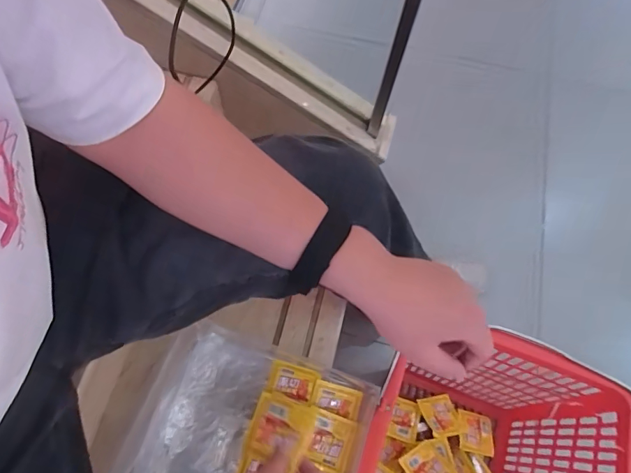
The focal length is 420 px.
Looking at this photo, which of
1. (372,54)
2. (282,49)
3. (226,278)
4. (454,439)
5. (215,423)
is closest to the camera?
(226,278)

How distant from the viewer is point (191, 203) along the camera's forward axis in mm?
345

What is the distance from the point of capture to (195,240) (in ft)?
1.335

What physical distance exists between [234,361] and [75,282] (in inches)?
11.53

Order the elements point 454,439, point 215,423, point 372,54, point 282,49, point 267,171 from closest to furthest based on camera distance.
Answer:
point 267,171 → point 215,423 → point 282,49 → point 454,439 → point 372,54

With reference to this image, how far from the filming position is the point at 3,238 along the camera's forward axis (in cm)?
22.9

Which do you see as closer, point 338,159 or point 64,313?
point 64,313

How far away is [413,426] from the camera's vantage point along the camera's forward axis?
76.6cm

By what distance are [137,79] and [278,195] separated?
0.441 ft

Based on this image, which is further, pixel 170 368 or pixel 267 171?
pixel 170 368

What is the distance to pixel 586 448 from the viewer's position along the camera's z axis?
0.625 meters

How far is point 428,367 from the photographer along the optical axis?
1.201ft

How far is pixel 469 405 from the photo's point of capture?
2.679ft

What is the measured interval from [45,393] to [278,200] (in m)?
0.270

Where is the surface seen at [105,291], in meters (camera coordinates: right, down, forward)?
(-0.202, 0.053, 0.395)

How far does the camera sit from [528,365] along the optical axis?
0.637 m

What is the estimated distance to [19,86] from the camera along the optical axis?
0.230 meters

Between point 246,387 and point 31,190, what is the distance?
417mm

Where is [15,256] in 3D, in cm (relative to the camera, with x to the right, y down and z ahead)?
(-18.2, 1.2, 24.6)

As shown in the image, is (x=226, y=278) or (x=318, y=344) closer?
(x=226, y=278)

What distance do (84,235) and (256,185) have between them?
0.560ft

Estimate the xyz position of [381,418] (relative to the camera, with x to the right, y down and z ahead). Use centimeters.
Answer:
(8.3, 23.4, 55.1)

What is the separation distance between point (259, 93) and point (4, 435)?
1.767 ft
